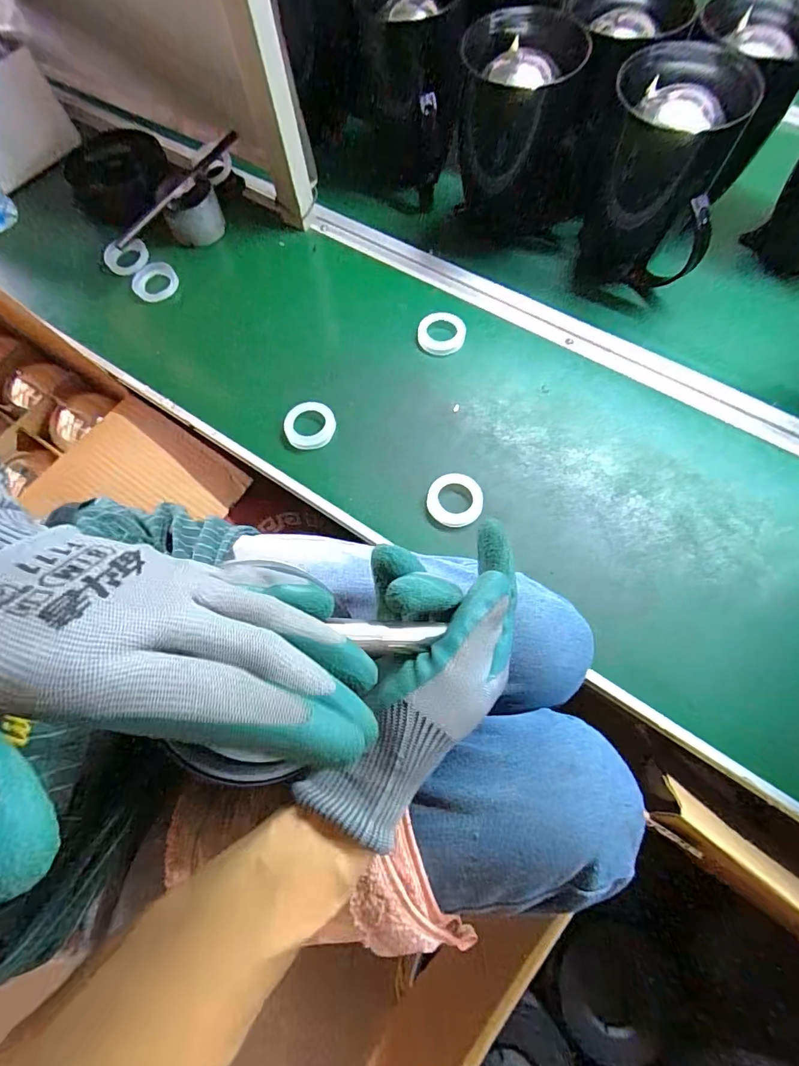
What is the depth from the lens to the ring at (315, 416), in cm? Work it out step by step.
Opposite edges: (282, 426), (336, 426)
True size parallel to the image plane ~ 6.2 cm
Apparent size = 336 - 282 = 54 px
Focal length ~ 460 px
Distance from the camera = focal length * true size / apparent size = 460 * 6.2 / 54 = 52.8 cm
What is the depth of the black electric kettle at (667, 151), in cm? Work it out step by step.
Opposite edges: (707, 42), (634, 290)
True size parallel to the image plane ~ 29.4 cm
Apparent size = sqrt((707 - 634)**2 + (290 - 42)**2) = 259 px
Distance from the camera = focal length * true size / apparent size = 460 * 29.4 / 259 = 52.2 cm
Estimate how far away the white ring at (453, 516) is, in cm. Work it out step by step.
Opposite edges: (425, 501), (483, 501)
True size parallel to the image plane ~ 6.2 cm
Apparent size = 483 - 425 = 58 px
Distance from the camera = focal length * true size / apparent size = 460 * 6.2 / 58 = 49.2 cm
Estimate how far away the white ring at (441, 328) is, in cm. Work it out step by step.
Opposite edges: (416, 334), (466, 334)
True size parallel to the image plane ~ 6.2 cm
Apparent size = 466 - 416 = 50 px
Distance from the camera = focal length * true size / apparent size = 460 * 6.2 / 50 = 57.0 cm
